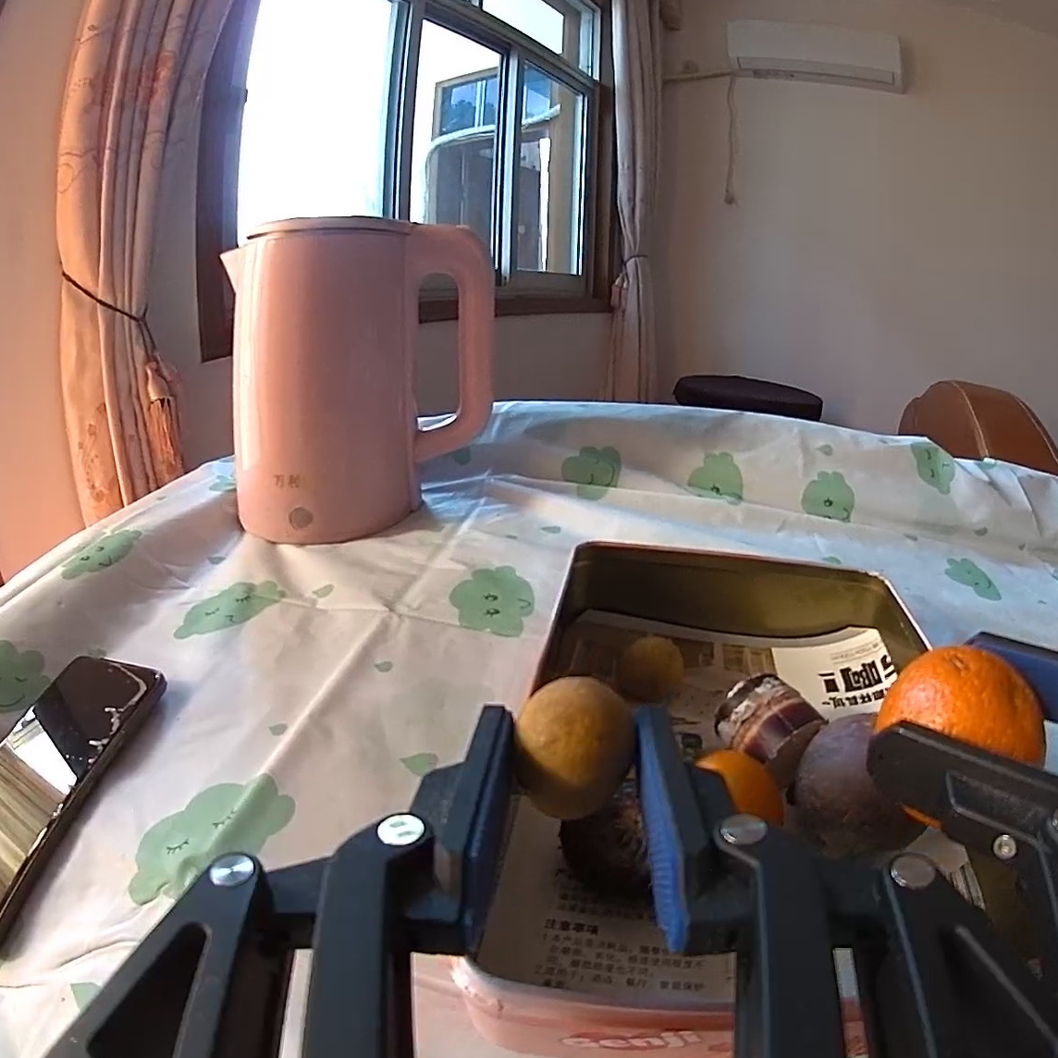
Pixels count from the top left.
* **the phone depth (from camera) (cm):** 19.1
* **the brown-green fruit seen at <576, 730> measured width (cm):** 2.3
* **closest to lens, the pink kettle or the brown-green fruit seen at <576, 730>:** brown-green fruit
